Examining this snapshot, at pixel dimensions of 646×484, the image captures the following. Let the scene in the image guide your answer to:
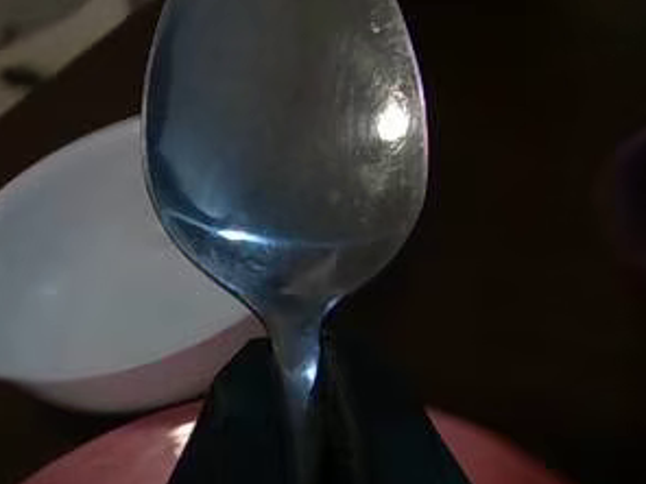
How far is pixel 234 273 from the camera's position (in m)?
0.118

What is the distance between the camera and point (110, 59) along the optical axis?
1.789 feet

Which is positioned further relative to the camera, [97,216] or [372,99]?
[97,216]

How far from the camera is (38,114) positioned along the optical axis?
0.507 m

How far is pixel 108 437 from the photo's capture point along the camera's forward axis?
9.65 inches

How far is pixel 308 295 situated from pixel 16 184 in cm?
25.8

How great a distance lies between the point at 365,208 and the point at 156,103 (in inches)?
1.32

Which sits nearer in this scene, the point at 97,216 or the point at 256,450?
the point at 256,450

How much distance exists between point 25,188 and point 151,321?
0.081 meters

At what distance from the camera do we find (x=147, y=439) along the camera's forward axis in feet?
0.801

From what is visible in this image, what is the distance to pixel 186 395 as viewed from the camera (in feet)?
0.882

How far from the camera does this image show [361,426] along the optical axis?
0.276ft

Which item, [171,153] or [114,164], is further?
[114,164]

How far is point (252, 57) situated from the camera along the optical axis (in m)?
0.125

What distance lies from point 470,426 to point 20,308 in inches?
6.71

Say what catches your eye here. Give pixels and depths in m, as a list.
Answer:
- silver spoon (289,107): 0.123 m

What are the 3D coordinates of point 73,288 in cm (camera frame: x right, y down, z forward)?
(-9.7, 1.8, 33.3)

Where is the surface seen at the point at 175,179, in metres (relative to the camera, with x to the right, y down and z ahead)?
(-0.021, -0.009, 0.122)
